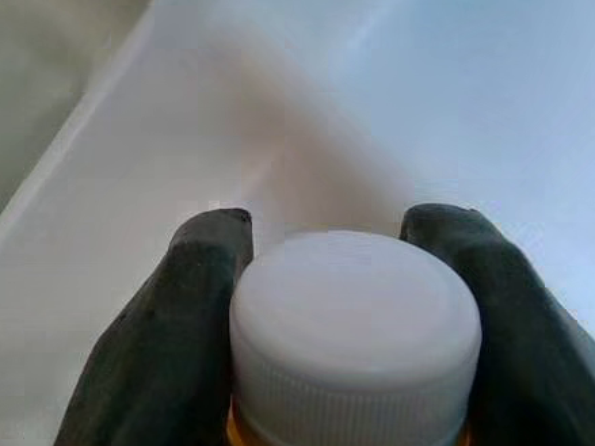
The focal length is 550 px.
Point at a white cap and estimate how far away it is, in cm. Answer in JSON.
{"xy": [355, 328], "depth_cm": 5.9}
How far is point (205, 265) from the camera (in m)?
0.070
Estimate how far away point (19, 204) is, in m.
0.200
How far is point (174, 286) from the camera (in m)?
0.067
